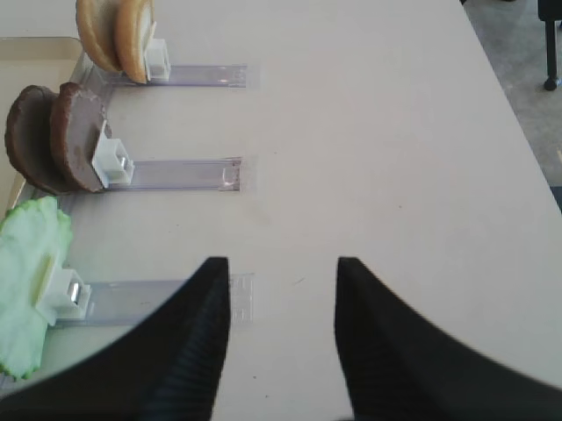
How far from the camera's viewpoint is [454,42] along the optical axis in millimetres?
540

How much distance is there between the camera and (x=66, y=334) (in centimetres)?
31.5

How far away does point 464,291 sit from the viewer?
340 mm

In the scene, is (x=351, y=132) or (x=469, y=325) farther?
(x=351, y=132)

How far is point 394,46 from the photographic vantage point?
1.753 feet

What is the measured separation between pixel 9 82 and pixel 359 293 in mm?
524

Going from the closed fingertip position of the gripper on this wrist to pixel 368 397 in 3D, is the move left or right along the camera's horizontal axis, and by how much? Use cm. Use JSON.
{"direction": "right", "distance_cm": 1.8}

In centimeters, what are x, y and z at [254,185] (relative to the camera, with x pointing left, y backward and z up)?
(2.8, -40.2, 1.1)

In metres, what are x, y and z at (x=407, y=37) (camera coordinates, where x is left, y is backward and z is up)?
(-0.157, -0.546, 0.203)

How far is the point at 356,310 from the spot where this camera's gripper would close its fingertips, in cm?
3.2

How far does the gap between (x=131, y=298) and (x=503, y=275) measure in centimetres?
29.6

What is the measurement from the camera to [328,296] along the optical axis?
337 millimetres

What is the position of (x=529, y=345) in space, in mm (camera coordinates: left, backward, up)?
(-180, -316, -108)

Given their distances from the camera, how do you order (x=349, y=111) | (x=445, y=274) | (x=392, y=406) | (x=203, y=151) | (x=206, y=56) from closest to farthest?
1. (x=392, y=406)
2. (x=445, y=274)
3. (x=203, y=151)
4. (x=349, y=111)
5. (x=206, y=56)

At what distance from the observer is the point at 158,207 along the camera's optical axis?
38.5cm

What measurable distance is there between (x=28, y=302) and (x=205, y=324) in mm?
241

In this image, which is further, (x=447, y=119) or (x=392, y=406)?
(x=447, y=119)

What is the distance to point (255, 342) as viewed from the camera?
1.031 ft

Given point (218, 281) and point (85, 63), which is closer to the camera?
point (218, 281)

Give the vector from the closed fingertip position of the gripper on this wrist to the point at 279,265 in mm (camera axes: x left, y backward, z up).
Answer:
(3, -230, -31)

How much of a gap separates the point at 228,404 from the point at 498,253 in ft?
0.81

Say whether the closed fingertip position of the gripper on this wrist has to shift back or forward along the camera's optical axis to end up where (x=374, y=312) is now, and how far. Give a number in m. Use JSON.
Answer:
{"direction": "back", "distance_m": 0.036}

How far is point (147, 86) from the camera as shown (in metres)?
0.48

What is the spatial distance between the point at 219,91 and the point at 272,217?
181mm

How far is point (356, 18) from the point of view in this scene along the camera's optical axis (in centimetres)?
57.2

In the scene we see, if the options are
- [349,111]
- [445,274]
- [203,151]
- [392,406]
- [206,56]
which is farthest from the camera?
[206,56]

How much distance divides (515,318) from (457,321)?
4.5 cm
